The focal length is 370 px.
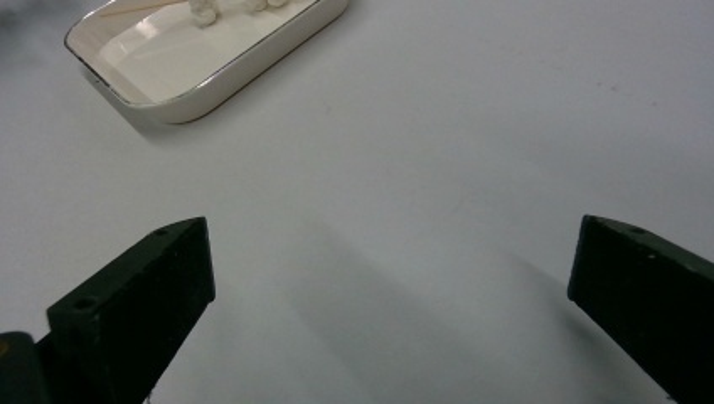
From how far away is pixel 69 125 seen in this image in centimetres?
20.6

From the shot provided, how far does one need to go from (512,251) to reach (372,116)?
0.268 feet

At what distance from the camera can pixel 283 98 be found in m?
0.181

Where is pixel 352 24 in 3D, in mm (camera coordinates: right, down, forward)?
(-2, -100, 206)

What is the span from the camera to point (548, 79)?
0.501 feet

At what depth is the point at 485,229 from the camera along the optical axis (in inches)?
4.72

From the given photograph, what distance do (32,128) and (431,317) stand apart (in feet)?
0.814

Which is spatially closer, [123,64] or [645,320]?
[645,320]

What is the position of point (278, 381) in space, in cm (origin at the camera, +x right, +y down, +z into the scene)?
(-2.2, 5.2, 10.6)

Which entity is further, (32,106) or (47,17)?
(47,17)

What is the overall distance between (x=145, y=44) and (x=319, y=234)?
0.662 feet

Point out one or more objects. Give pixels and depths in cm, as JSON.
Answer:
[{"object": "tray", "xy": [253, 64], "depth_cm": 18.4}]

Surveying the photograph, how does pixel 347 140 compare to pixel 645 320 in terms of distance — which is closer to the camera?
pixel 645 320

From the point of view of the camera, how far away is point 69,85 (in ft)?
0.765

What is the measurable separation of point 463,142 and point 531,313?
2.69 inches

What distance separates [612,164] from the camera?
124 millimetres

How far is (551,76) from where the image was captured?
15.3cm

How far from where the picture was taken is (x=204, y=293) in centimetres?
8.6
